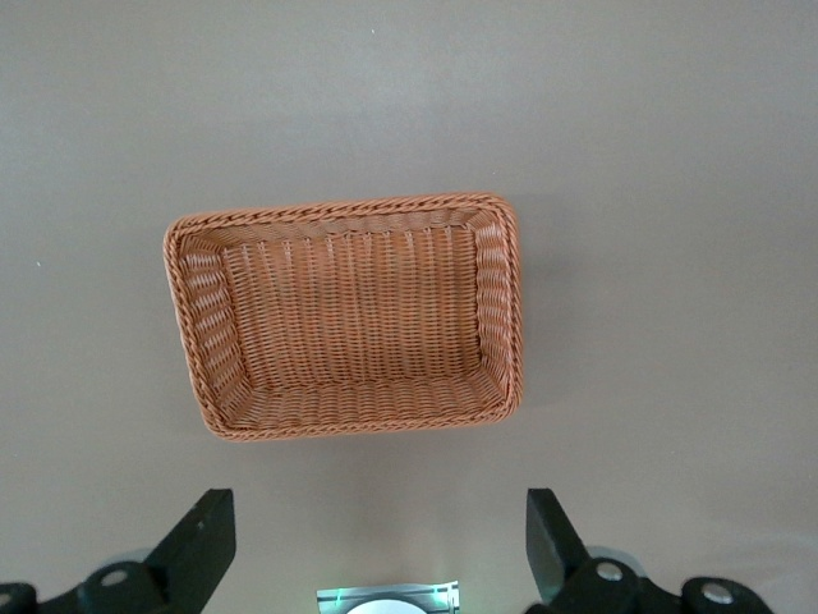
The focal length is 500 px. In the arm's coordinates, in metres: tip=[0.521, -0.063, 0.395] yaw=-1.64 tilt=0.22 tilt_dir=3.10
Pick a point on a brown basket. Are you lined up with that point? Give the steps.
Brown basket: pixel (334, 319)
Spot straight below the gripper: (400, 259)
Gap right in the image ≈ -0.076 m
Gap up in the image ≈ -0.065 m
Image right, in the arm's axes = (cos(yaw), sin(yaw)) = (cos(-1.64), sin(-1.64)) = (-0.069, -0.998)
Image up, in the arm's axes = (-sin(yaw), cos(yaw)) = (0.998, -0.069)
Move = gap right * image right + gap up * image up = -0.076 * (-0.069, -0.998) + (-0.065) * (0.998, -0.069) = (-0.060, 0.080) m
New position = tip + move = (0.521, -0.063) + (-0.060, 0.080) = (0.461, 0.017) m
Distance to move = sqrt((-0.060)^2 + 0.080^2) = 0.100 m
Lined up (within 0.02 m)? 0.100 >= 0.02, so no
